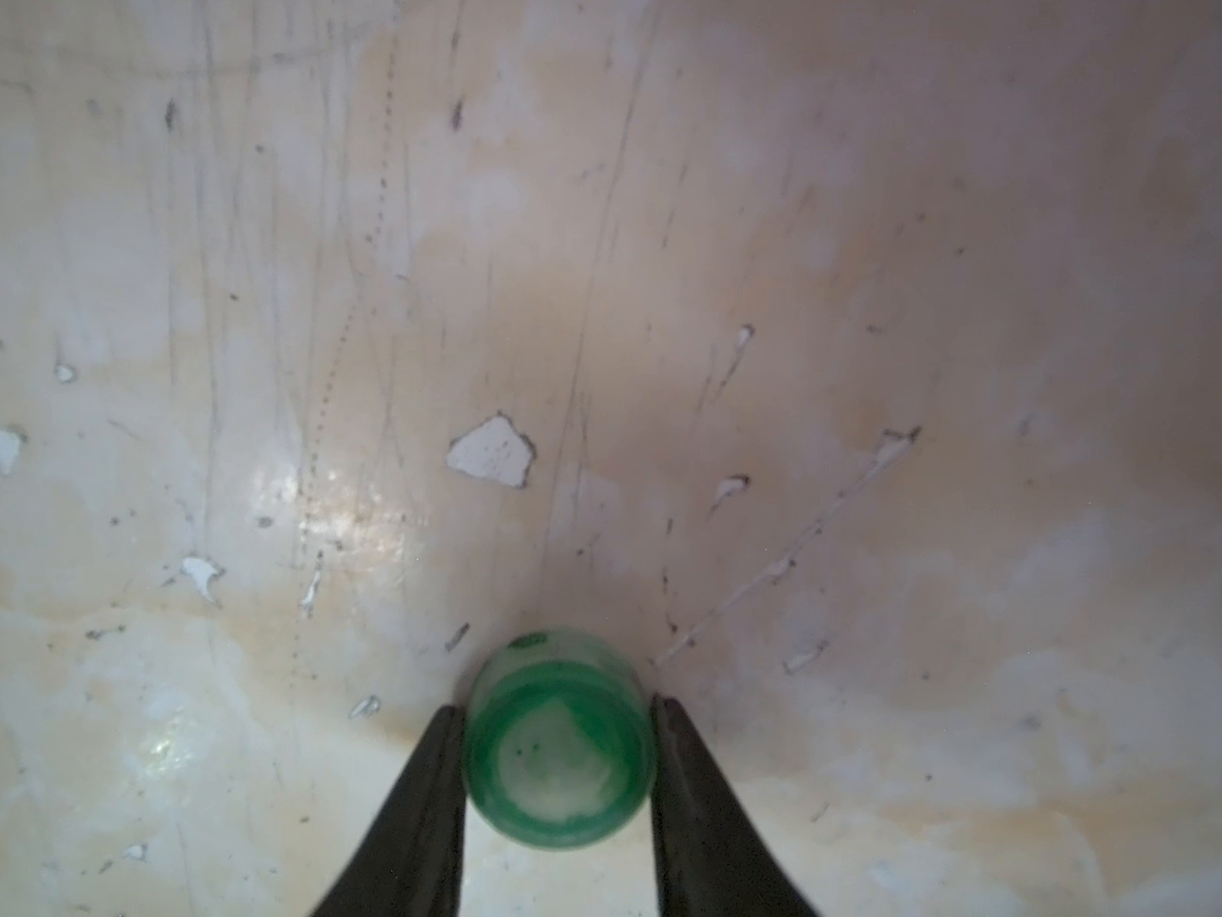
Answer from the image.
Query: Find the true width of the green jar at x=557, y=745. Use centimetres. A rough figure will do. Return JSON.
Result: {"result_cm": 3}
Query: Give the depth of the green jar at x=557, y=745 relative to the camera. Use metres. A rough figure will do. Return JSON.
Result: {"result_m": 0.08}
